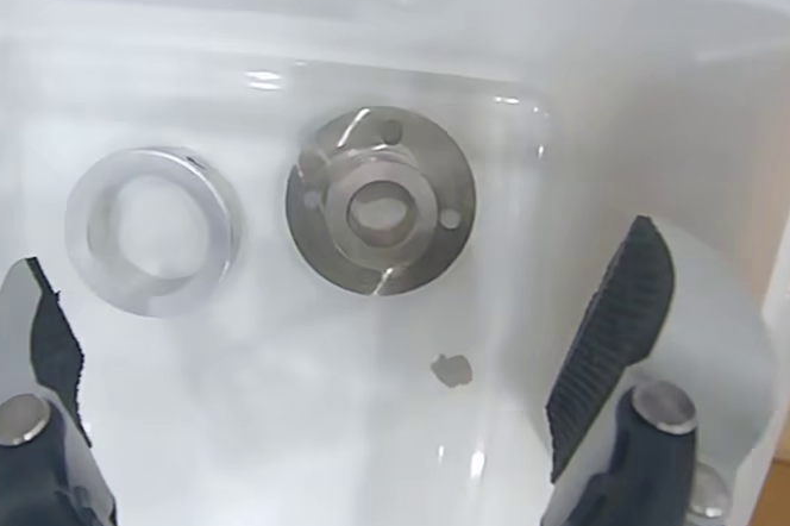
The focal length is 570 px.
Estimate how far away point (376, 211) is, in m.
0.18
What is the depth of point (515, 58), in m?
0.17
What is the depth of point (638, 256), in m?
0.10
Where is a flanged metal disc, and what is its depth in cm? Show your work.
Location: (378, 186)
Endpoints: (286, 201), (475, 201)
Apparent span = 475 - 286 = 189 px
True span ~ 6.1 cm
Depth = focal length * true span / apparent span = 570 * 6.1 / 189 = 18.4 cm
